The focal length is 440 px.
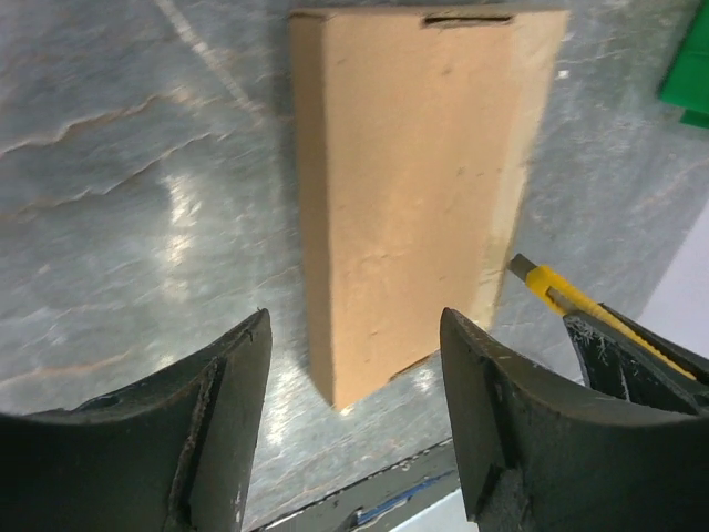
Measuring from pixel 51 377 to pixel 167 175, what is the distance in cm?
9.6

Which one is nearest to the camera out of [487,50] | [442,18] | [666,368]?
[442,18]

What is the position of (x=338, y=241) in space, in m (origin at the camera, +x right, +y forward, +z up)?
(-0.010, 0.187, 0.011)

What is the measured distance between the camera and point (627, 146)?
1.256 ft

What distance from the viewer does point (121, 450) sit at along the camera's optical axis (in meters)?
0.057

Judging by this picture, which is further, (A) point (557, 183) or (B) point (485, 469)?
(A) point (557, 183)

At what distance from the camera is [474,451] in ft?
0.349

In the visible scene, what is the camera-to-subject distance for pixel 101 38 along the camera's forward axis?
13.3 cm

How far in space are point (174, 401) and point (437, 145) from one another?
0.510 ft

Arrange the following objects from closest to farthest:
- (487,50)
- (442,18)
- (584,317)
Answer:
(442,18) < (487,50) < (584,317)

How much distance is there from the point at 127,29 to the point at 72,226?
69 millimetres

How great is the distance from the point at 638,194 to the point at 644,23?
19.5 cm

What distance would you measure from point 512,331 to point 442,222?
0.244 m

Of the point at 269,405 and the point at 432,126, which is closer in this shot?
the point at 432,126

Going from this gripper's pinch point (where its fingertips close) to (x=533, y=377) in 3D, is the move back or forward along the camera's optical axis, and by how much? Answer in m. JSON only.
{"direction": "back", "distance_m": 0.060}

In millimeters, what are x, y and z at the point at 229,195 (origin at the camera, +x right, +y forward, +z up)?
(-56, 183, 30)

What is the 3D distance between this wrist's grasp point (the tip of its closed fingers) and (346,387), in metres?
0.105

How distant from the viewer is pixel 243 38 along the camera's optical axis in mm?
157

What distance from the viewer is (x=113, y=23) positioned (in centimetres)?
13.3

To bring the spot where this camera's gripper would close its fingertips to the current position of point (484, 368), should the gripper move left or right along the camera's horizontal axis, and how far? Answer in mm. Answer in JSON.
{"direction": "right", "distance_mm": 30}

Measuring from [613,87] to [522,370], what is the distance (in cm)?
31.7

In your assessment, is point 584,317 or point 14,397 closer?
point 14,397

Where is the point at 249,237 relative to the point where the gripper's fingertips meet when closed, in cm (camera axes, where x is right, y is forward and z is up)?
(-4.9, 4.9, 3.3)

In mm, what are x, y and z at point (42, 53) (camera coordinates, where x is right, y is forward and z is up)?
(-94, 127, 63)

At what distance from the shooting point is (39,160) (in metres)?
0.138

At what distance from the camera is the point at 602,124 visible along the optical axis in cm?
33.8

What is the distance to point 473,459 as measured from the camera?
10.8 cm
